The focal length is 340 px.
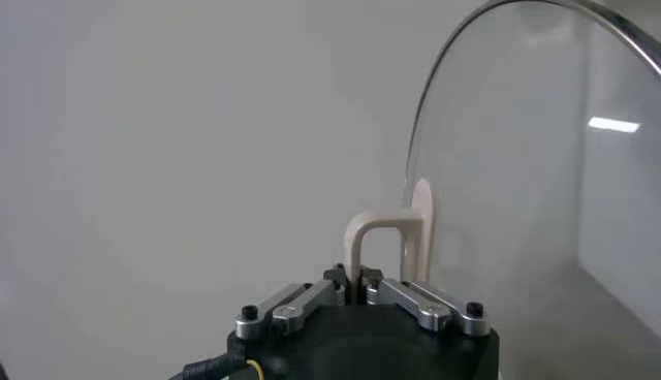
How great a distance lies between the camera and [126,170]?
71.0 centimetres

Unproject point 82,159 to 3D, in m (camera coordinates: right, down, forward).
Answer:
(-0.530, -0.077, 0.720)

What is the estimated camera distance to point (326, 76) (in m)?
0.59

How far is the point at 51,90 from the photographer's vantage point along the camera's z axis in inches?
26.83

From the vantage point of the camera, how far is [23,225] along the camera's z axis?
797 millimetres

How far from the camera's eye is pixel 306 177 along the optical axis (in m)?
0.65

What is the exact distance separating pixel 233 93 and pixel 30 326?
0.85 meters

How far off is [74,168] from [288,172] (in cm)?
47.9

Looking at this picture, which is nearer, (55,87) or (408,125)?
(408,125)

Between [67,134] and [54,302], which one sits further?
[54,302]

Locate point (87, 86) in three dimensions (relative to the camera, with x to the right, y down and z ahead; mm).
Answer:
(-482, -216, 668)

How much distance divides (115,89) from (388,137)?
0.54 metres

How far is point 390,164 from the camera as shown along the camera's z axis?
0.62m

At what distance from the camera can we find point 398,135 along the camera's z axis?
601 mm

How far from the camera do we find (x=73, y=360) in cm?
90.6

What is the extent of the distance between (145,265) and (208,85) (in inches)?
17.35

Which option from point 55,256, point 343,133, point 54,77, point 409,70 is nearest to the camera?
point 409,70
